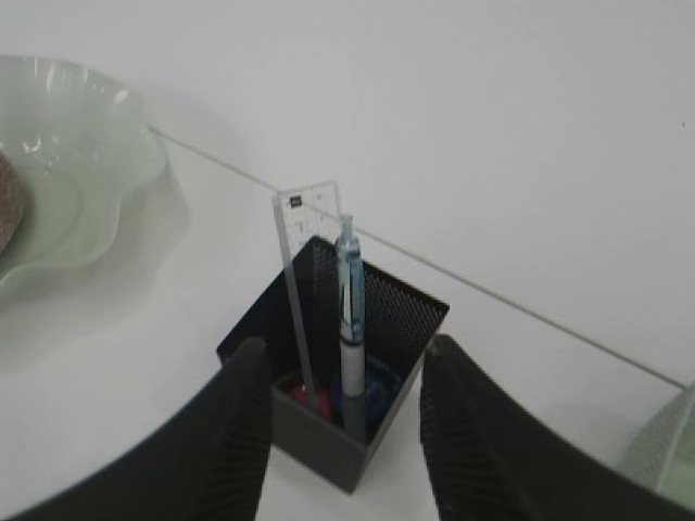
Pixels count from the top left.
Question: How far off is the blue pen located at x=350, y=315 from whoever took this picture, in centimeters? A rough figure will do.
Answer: 24

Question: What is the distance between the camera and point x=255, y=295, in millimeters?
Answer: 351

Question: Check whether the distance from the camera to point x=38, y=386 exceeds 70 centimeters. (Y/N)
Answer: N.

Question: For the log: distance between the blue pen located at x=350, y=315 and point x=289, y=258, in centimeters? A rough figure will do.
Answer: 4

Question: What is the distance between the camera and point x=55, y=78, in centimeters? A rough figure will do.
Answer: 39

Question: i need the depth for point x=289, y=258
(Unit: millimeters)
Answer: 238

